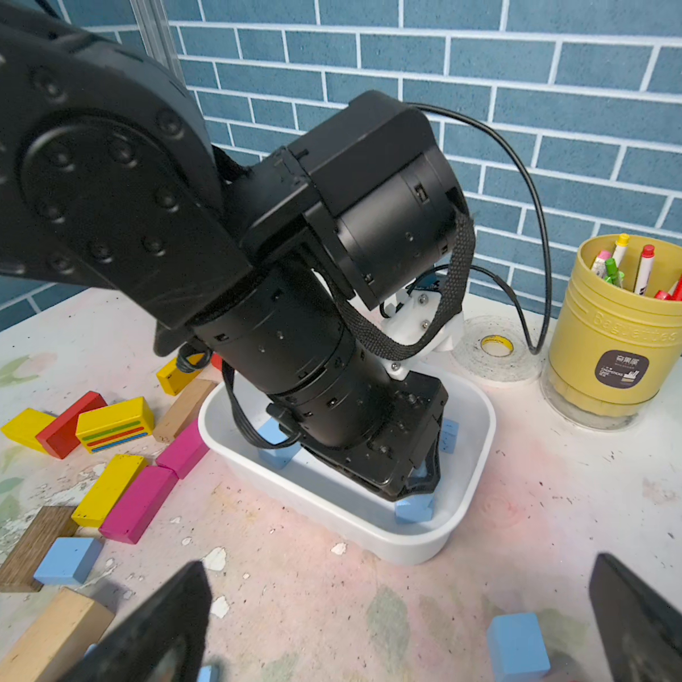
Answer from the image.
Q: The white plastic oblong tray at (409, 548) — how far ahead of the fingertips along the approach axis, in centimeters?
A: 12.0 centimeters.
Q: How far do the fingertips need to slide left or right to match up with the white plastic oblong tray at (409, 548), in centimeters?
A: 1.1 centimeters to the right.
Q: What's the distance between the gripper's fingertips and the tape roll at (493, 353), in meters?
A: 0.418 meters.
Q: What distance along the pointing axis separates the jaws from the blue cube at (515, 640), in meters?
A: 0.084 meters.
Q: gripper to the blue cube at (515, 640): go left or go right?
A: Right.
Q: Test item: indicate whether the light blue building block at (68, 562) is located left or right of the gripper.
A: Left.
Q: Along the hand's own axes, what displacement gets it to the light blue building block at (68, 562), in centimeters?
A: 25.2 centimeters to the left / 17.9 centimeters down / 13.3 centimeters forward.
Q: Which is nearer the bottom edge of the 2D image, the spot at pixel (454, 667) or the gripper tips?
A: The spot at pixel (454, 667).
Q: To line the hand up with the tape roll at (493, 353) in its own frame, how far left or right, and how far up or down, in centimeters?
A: 12.7 centimeters to the right / 13.1 centimeters down.
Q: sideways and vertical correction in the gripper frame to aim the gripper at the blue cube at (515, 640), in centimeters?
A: 8.0 centimeters to the right / 17.9 centimeters down.
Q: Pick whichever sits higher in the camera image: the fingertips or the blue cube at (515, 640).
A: The fingertips.
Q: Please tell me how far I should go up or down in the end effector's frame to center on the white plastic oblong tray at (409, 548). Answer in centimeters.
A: 14.4 centimeters down.
